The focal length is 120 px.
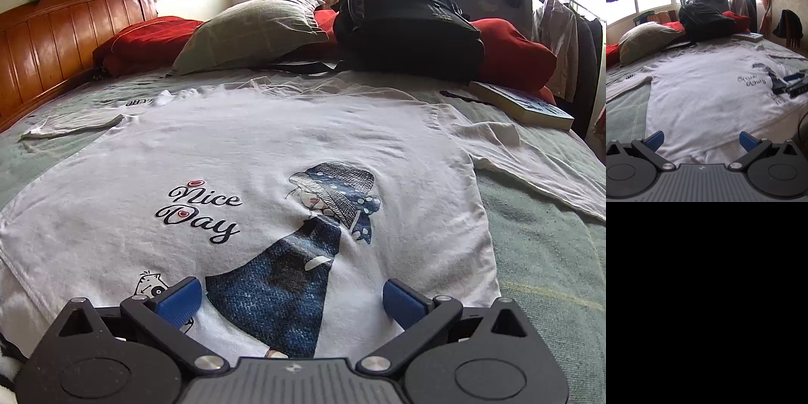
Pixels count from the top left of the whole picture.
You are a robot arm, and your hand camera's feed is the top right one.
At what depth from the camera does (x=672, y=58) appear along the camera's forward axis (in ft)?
1.110

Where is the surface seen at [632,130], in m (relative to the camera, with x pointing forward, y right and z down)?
(0.160, -0.123, 0.048)

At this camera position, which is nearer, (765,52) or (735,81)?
(735,81)

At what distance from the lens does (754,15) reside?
1538mm

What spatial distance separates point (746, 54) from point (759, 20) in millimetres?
2163

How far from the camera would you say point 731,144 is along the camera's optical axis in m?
0.144

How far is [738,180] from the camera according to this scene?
0.153 ft

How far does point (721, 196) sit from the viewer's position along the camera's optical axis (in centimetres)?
3.7

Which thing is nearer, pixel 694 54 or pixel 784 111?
pixel 784 111

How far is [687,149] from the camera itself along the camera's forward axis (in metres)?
0.138

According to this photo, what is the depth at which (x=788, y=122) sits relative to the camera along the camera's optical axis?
167 mm

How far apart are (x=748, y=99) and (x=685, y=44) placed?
0.379 meters

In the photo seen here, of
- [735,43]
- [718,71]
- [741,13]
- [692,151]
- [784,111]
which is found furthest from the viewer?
[741,13]

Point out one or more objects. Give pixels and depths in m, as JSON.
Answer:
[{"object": "white long-sleeved shirt", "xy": [703, 87], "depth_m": 0.221}]

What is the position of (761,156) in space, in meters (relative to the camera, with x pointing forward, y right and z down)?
(0.071, 0.040, 0.040)

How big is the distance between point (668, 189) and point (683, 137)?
11.3 cm

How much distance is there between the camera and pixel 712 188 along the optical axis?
0.139 ft

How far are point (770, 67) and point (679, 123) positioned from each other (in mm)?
264
